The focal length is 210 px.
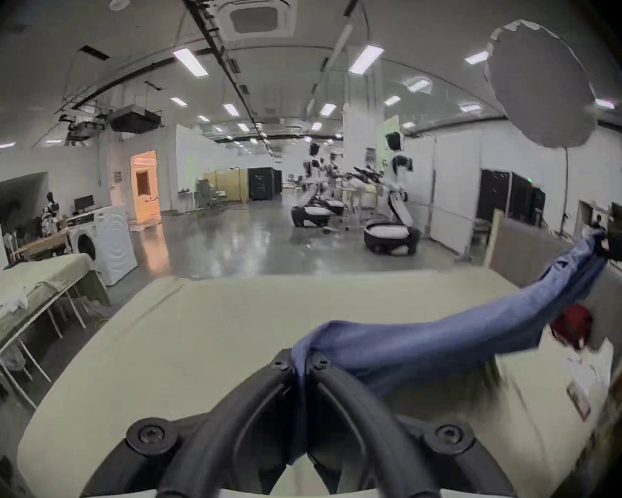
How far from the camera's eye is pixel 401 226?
2.481m

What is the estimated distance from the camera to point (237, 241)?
122.88 inches

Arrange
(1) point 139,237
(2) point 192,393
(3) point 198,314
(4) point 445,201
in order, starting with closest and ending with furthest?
(2) point 192,393, (3) point 198,314, (4) point 445,201, (1) point 139,237

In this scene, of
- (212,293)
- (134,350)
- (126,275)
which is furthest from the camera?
(126,275)

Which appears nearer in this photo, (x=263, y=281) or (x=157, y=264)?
(x=263, y=281)

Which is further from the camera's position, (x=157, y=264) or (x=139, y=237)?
(x=139, y=237)

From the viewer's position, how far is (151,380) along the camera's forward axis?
350 mm

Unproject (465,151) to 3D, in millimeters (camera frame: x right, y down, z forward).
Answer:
(2108, -1338, 2130)

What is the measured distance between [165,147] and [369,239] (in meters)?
6.602

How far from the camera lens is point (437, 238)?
2.968 meters

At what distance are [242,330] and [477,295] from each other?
101.2cm

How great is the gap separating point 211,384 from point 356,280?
2.374 feet

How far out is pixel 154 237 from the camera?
11.334ft

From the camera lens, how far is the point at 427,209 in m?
3.170

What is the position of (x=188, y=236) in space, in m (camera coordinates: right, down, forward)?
(-2.304, -0.259, 3.461)

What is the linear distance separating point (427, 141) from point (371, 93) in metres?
3.209

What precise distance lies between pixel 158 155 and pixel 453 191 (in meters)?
7.658

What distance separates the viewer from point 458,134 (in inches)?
86.34

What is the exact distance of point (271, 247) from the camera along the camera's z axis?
9.346 ft

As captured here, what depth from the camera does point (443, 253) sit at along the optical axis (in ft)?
8.399

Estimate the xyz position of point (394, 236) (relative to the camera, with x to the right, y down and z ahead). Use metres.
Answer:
(1.007, -0.160, 2.374)

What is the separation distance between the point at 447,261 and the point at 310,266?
1.757 m

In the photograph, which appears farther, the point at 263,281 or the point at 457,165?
the point at 457,165
